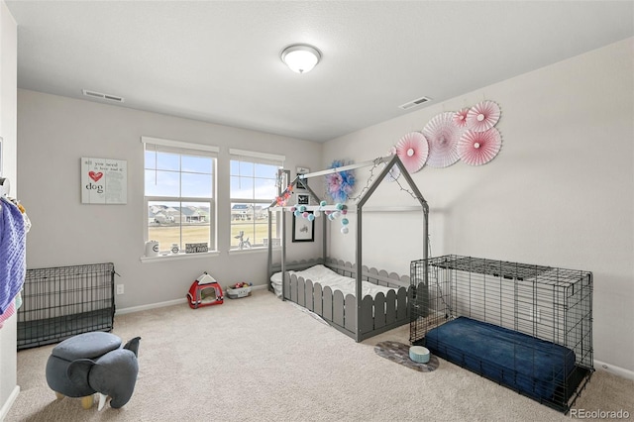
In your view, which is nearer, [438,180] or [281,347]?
[281,347]

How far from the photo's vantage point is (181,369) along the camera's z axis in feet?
7.30

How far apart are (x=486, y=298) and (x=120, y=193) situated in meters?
4.04

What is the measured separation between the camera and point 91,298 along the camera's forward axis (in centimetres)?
321

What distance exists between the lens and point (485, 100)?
285 cm

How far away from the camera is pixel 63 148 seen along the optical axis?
306 cm

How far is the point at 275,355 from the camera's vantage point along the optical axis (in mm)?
2438

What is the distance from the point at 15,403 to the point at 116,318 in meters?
1.44

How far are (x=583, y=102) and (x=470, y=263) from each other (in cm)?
154

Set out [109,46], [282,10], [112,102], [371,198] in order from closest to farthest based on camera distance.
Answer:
[282,10], [109,46], [112,102], [371,198]

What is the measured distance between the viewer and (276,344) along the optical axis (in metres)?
2.63

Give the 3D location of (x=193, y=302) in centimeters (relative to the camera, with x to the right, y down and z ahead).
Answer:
(-147, 110, 354)

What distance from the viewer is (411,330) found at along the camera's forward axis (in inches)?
108

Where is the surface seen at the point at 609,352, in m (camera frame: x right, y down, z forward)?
(2.16, 1.04, 2.18)

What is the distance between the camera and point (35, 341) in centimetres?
259

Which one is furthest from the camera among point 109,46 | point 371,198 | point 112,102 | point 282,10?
point 371,198

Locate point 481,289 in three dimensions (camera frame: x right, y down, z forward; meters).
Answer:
(1.63, 0.78, 2.91)

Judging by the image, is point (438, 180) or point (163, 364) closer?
point (163, 364)

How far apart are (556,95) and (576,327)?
186cm

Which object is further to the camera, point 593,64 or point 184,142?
point 184,142

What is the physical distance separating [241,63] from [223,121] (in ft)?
5.24

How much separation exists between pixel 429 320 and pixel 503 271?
1016 mm

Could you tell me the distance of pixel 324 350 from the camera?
2.52m
